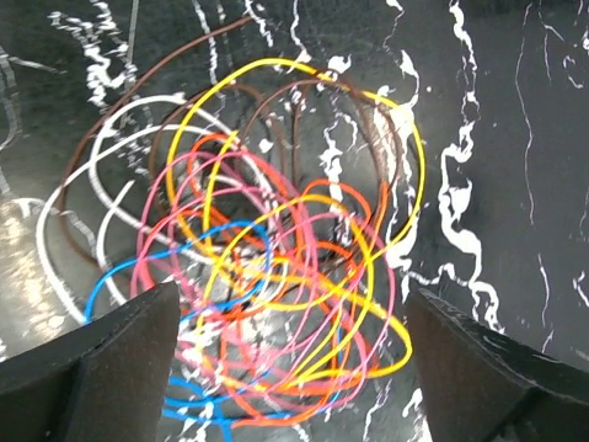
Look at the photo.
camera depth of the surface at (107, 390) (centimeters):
9
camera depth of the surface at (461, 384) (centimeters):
10
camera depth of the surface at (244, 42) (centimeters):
24
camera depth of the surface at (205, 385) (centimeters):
26
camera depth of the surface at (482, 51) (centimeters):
28
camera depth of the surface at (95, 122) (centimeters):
23
